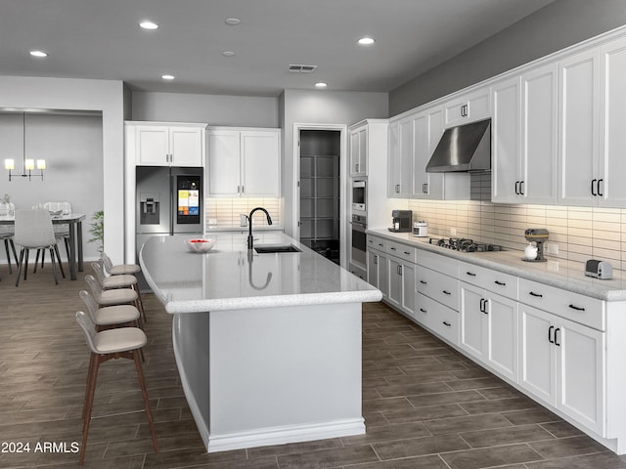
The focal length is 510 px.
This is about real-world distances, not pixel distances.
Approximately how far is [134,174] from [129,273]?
8.20ft

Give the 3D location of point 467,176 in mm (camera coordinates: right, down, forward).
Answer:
(1528, -577, 5082)

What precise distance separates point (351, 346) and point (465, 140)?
2.50 metres

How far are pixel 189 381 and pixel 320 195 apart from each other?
18.6 feet

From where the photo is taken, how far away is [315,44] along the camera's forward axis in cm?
518

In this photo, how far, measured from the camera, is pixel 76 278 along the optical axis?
312 inches

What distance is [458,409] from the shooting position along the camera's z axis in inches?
129

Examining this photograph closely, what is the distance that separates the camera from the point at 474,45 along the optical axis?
521 centimetres

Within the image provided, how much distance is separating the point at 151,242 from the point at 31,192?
224 inches

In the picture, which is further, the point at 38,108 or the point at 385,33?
the point at 38,108

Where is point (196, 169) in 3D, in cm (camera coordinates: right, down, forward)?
(-160, -89, 700)

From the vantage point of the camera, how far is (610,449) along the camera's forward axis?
9.01 ft

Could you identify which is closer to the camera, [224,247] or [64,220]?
[224,247]

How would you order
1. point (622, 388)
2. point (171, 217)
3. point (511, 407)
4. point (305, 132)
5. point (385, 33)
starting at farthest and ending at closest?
point (305, 132) > point (171, 217) > point (385, 33) > point (511, 407) > point (622, 388)

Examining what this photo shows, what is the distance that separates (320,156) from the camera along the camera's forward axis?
8664mm

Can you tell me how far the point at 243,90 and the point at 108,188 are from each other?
2.30 m

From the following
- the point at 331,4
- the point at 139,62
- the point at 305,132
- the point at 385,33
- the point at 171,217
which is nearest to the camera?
the point at 331,4

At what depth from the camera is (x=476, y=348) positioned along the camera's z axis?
4.00 m

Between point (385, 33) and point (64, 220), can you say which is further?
point (64, 220)

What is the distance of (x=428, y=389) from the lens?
142 inches

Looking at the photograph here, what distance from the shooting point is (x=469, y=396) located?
349cm

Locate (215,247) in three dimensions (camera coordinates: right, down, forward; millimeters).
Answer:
(-875, 119, 4605)

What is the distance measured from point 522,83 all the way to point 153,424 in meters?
3.41
